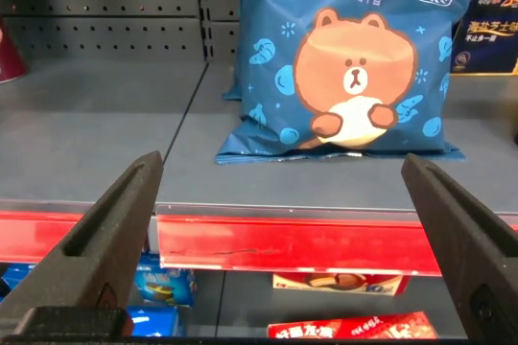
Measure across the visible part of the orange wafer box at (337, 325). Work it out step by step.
Real size ≈ 24.9 cm
Edge pixels: (270, 325), (431, 325)
Apparent size = 431 − 270 = 161 px
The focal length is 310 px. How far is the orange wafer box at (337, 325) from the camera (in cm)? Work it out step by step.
Distance = focal length × real size / apparent size = 310 × 24.9 / 161 = 47.9 cm
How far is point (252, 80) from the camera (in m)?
0.27
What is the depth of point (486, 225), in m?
0.09
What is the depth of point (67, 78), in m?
0.41
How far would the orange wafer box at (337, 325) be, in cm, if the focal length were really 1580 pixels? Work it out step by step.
Distance = focal length × real size / apparent size = 1580 × 24.9 / 161 = 244.4 cm
